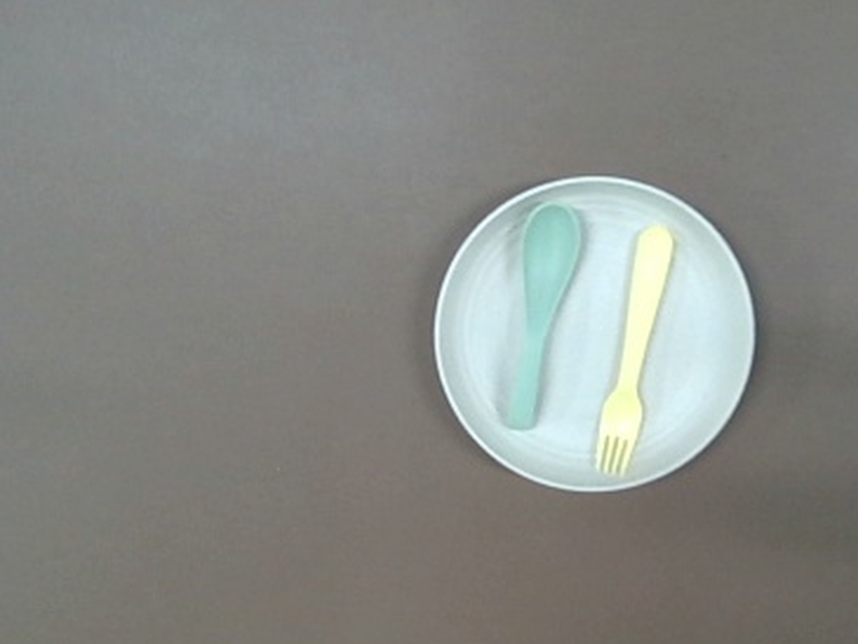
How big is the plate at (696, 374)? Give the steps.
Real span ≈ 20.5 cm
Opposite edges: (436, 333), (755, 333)
Span in the image = 755 - 436 = 319 px
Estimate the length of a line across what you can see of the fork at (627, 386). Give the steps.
Real span ≈ 16.5 cm
Opposite edges: (610, 474), (660, 225)
Span in the image = √((660 - 610)² + (474 - 225)²) = 254 px
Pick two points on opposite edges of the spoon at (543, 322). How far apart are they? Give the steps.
Real span ≈ 14.2 cm
Opposite edges: (535, 424), (554, 206)
Span in the image = √((554 - 535)² + (424 - 206)²) = 219 px
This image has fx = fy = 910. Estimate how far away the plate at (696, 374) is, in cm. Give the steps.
Distance from the camera = focal length · real span / span in the image = 910 · 20.5 / 319 = 58.5 cm
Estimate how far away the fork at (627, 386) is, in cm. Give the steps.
Distance from the camera = focal length · real span / span in the image = 910 · 16.5 / 254 = 59.1 cm
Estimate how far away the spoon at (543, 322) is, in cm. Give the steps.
Distance from the camera = focal length · real span / span in the image = 910 · 14.2 / 219 = 59.0 cm
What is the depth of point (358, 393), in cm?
61.3
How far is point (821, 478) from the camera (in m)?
0.608
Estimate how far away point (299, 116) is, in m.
0.578
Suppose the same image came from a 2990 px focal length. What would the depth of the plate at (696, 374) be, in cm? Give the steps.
Distance from the camera = focal length · real span / span in the image = 2990 · 20.5 / 319 = 192.1 cm
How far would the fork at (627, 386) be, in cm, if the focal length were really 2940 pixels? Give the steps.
Distance from the camera = focal length · real span / span in the image = 2940 · 16.5 / 254 = 191.0 cm
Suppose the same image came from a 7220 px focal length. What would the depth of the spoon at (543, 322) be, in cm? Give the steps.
Distance from the camera = focal length · real span / span in the image = 7220 · 14.2 / 219 = 468.1 cm
